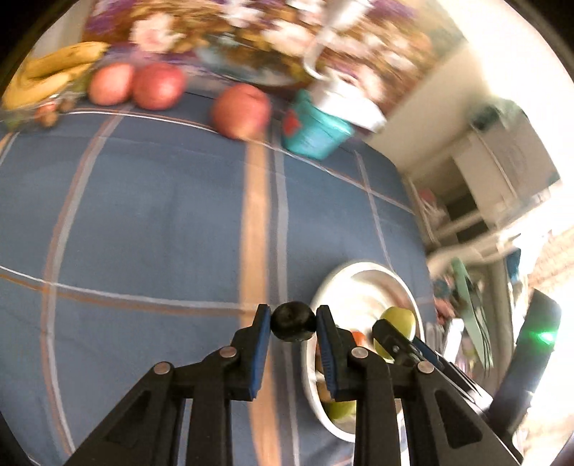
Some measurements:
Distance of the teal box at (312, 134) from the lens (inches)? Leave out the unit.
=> 11
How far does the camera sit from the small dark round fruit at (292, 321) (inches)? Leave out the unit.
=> 4
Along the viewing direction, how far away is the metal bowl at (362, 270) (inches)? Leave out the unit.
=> 11
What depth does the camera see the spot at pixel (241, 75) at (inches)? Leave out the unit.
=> 10
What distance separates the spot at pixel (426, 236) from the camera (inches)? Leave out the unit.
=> 20
